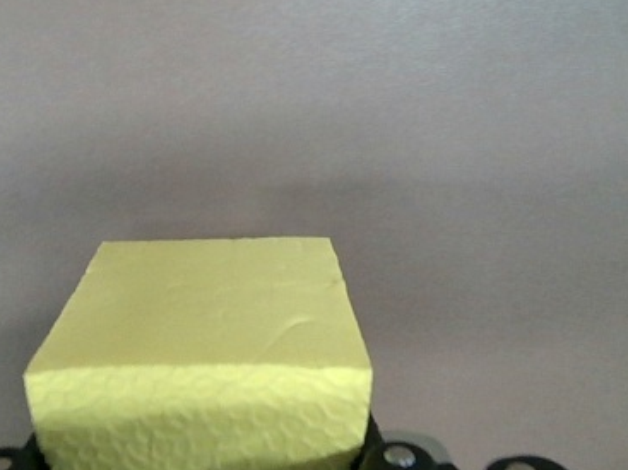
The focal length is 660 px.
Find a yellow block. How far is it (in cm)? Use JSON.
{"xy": [199, 380], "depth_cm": 11.2}
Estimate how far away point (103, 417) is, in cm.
11.4
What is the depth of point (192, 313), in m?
0.130
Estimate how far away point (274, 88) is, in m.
0.229
